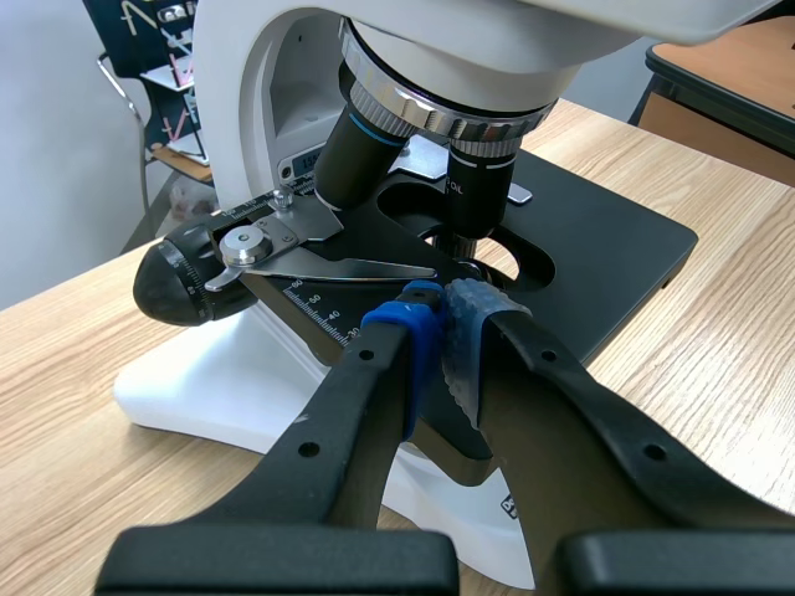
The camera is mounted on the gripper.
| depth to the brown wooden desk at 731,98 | 71 cm |
